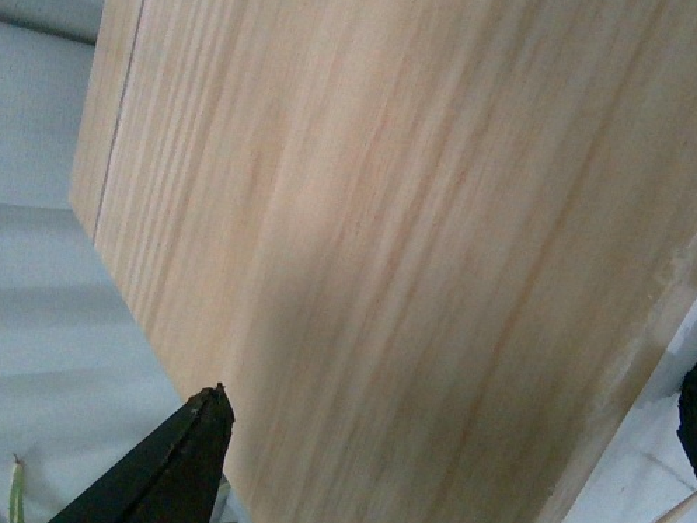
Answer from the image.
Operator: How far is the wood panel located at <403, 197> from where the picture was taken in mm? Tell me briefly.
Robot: Maybe 100 mm.
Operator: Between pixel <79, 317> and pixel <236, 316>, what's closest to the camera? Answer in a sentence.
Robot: Pixel <236, 316> sits closer.
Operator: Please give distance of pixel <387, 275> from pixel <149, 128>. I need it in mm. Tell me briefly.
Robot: Roughly 130 mm in a straight line.
